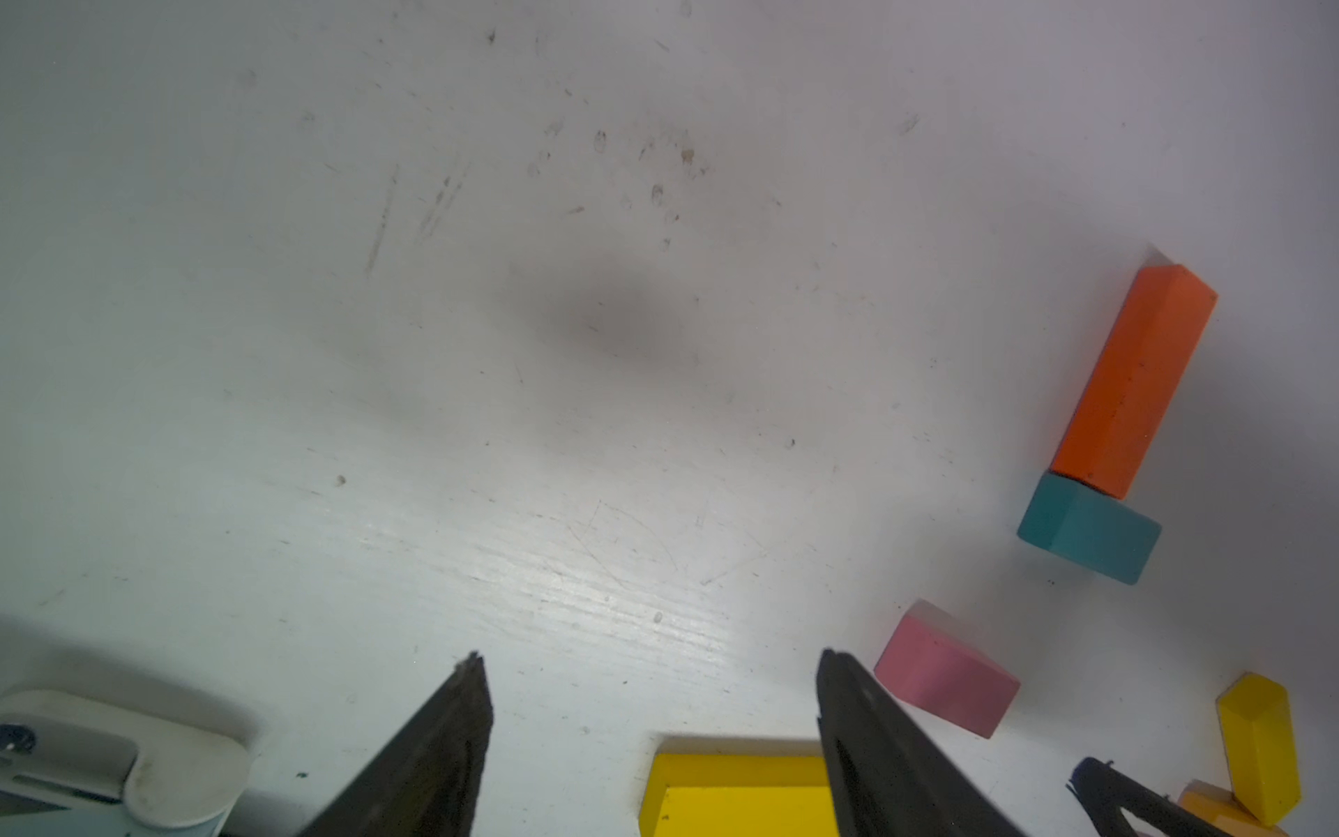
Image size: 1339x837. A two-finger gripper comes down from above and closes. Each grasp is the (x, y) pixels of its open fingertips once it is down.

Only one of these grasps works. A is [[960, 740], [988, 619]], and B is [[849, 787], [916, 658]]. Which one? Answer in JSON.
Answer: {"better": "A", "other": "finger_hits_object"}

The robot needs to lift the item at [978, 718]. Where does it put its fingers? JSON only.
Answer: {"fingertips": [[914, 725], [972, 615]]}

